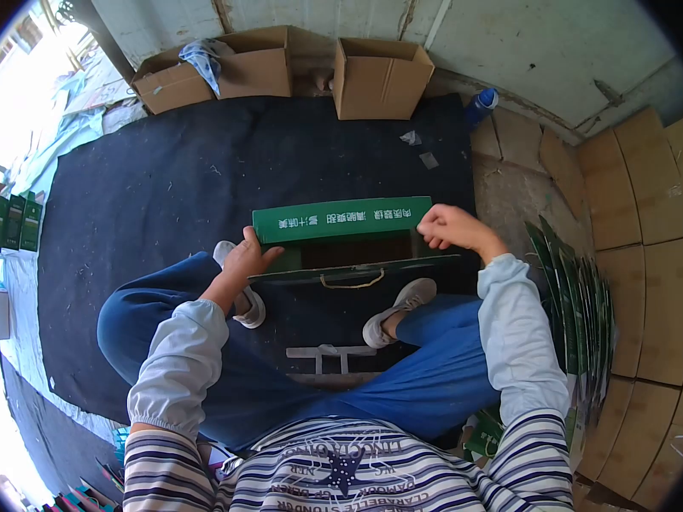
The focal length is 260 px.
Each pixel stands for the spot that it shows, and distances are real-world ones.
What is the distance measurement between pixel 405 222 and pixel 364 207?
8.2 centimetres

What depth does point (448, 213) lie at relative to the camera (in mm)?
389

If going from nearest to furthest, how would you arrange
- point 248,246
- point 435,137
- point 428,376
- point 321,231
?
point 428,376 → point 248,246 → point 321,231 → point 435,137

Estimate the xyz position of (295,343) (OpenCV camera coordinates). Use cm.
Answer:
(-12.7, 23.9, 68.6)

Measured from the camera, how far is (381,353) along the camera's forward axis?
0.70 m

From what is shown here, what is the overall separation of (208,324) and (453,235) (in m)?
0.36

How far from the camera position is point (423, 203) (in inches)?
19.56

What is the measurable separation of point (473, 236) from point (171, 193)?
845mm

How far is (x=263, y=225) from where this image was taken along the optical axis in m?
0.47

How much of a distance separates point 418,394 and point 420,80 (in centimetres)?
79.5

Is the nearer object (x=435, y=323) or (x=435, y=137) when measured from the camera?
(x=435, y=323)

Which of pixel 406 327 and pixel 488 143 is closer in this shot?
pixel 406 327

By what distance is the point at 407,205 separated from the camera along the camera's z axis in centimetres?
48.9

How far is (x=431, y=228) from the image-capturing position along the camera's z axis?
0.40m

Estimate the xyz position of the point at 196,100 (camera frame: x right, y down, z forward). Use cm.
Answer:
(-51.6, -56.9, 71.6)

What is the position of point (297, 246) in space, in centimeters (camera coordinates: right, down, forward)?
(-8.5, -1.9, 50.7)

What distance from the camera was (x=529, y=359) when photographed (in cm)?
25.0

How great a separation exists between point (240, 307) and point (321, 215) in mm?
305

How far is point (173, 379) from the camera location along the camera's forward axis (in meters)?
0.22

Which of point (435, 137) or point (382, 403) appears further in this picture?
point (435, 137)

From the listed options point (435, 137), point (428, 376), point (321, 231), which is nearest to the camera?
point (428, 376)

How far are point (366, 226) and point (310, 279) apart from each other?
5.65 inches

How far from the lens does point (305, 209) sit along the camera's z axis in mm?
478
